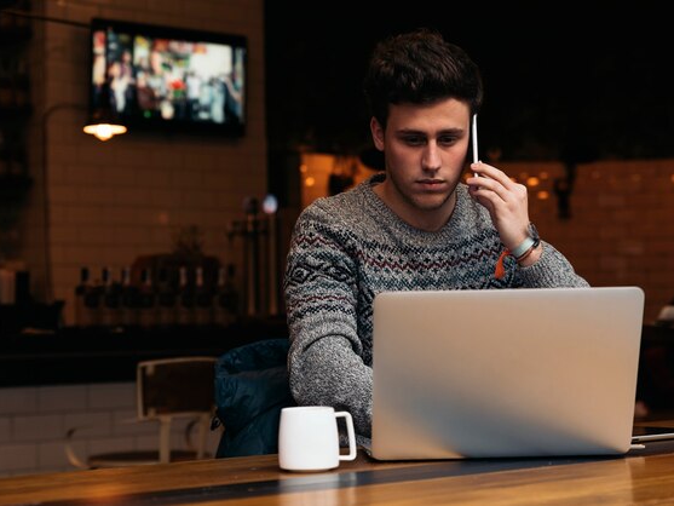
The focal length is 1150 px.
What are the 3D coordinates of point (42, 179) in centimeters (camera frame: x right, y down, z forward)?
(-174, -43, 680)

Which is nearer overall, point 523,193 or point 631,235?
point 523,193

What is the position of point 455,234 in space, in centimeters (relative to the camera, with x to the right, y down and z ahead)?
(24, -4, 234)

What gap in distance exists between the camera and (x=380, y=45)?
235 cm

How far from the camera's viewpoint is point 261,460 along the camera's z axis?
71.9 inches

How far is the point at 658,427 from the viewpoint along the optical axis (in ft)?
6.88

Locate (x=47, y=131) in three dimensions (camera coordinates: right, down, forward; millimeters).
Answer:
(-1699, -714, 6765)

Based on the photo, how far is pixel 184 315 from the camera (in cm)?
628

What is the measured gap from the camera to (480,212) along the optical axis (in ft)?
7.89

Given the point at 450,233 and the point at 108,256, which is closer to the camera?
the point at 450,233

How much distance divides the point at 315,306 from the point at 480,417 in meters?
0.53

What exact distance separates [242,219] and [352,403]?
18.0ft

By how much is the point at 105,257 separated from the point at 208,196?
31.3 inches

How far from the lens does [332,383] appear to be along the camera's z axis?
196cm

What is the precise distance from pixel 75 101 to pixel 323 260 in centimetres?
494

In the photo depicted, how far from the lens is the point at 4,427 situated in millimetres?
4917

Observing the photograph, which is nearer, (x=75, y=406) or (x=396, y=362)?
(x=396, y=362)

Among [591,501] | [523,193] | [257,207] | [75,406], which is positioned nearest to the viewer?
[591,501]

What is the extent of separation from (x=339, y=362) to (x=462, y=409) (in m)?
0.37

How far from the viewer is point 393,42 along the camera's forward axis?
2.29 metres

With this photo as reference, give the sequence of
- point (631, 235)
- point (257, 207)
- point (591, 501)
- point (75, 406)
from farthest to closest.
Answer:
point (631, 235) > point (257, 207) > point (75, 406) > point (591, 501)

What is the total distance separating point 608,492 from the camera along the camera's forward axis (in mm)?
1464

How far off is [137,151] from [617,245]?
3468 mm
